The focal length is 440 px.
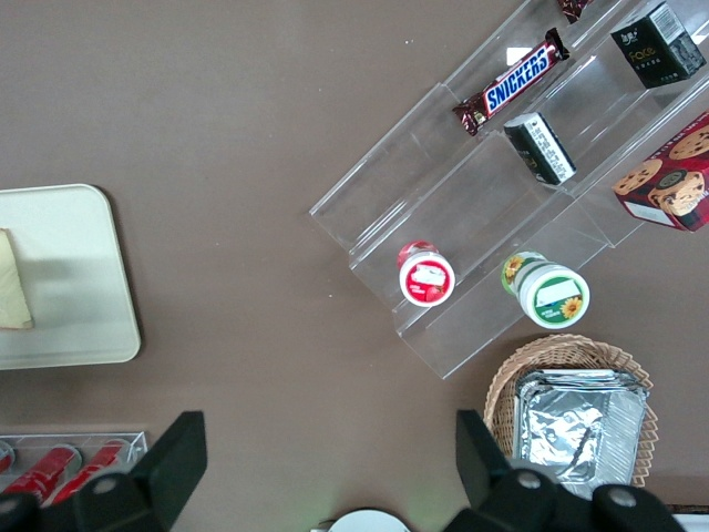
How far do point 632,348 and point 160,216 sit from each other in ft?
2.19

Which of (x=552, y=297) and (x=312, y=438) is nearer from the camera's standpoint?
(x=552, y=297)

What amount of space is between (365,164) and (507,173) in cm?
18.2

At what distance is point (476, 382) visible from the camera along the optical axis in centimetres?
63.7

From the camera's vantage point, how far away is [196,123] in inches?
21.85

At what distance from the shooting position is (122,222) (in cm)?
59.3

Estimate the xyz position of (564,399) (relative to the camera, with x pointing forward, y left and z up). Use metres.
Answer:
(0.575, -0.264, -0.178)

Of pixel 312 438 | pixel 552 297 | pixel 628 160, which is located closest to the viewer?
pixel 552 297

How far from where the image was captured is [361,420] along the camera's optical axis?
2.146 ft

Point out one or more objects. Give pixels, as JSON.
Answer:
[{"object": "tray", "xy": [68, 321]}]

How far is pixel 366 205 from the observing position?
574mm

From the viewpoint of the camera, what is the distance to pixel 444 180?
542 millimetres

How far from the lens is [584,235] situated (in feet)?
1.58

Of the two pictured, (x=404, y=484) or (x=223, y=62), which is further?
(x=404, y=484)

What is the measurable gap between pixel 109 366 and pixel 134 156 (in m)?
0.31

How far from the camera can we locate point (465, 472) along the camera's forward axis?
12.8 cm

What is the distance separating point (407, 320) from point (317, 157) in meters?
0.23

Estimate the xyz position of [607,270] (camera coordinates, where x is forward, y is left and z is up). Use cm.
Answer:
(58.5, -32.6, -1.1)
